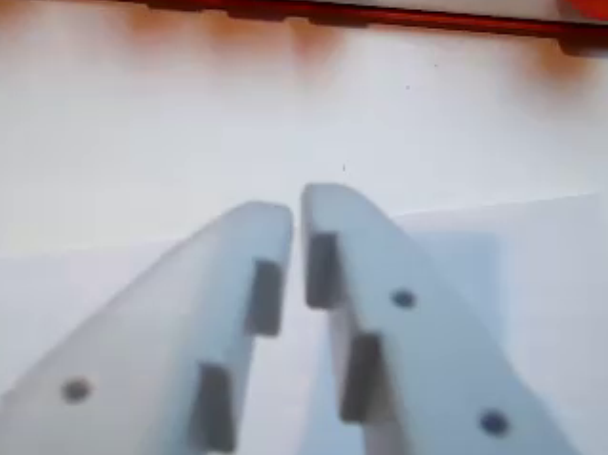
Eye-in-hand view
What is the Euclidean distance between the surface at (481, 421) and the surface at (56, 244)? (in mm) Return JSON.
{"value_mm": 175}
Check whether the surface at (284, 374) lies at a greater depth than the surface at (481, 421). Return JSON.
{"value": true}
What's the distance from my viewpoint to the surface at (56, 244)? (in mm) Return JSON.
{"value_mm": 212}
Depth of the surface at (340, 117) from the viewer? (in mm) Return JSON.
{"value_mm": 243}
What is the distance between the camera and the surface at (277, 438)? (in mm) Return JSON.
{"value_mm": 202}
